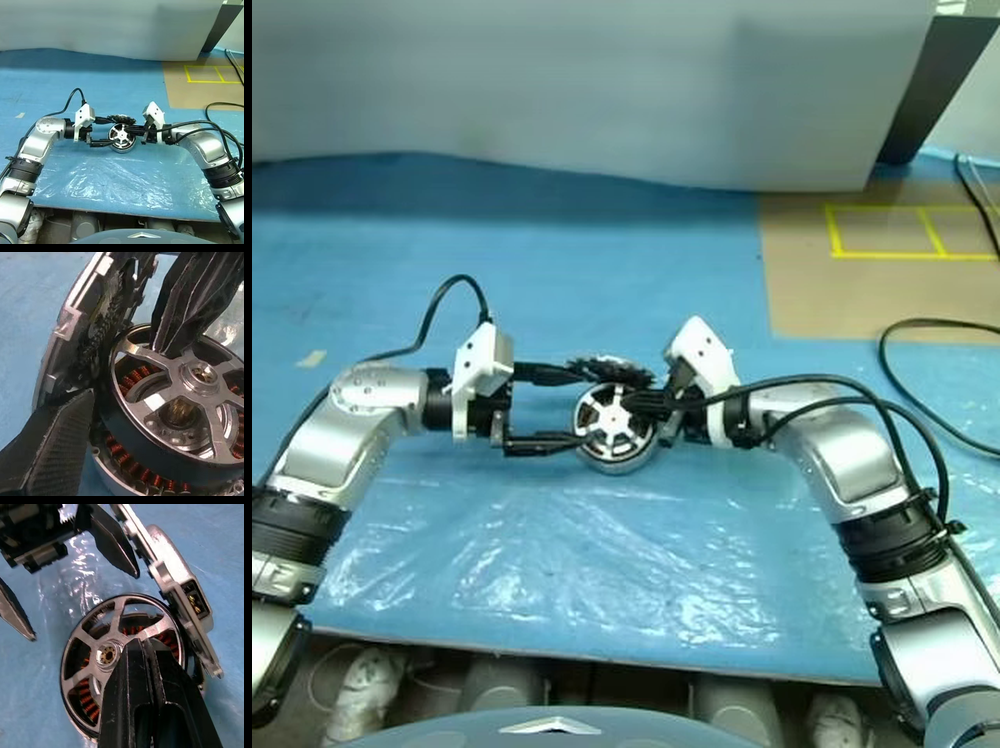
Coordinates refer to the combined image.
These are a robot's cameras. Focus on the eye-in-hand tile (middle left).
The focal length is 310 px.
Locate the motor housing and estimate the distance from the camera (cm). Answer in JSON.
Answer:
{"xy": [165, 493], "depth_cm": 12.2}

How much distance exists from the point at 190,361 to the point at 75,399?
0.061 metres

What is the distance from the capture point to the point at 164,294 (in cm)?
13.6

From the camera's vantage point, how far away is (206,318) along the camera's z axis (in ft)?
0.435

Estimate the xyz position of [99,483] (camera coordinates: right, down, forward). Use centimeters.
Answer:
(-1.1, 5.5, 15.4)

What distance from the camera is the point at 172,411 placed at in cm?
12.2

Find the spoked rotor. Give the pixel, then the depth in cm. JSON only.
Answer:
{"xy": [215, 423], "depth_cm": 11.7}

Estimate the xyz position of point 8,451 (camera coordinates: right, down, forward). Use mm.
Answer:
(-25, 17, 70)

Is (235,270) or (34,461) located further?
(235,270)

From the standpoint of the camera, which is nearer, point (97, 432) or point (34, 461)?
point (34, 461)

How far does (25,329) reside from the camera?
0.790 ft

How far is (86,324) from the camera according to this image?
0.311 feet

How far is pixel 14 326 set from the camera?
0.243 m

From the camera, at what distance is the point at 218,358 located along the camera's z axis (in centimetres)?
15.2

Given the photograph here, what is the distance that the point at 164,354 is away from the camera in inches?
5.13

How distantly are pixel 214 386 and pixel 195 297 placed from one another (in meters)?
0.039

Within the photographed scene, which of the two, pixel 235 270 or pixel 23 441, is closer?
pixel 23 441

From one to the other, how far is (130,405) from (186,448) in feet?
0.090

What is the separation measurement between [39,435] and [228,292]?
0.104 meters

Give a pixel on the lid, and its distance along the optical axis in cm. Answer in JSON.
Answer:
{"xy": [92, 291], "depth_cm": 9.3}
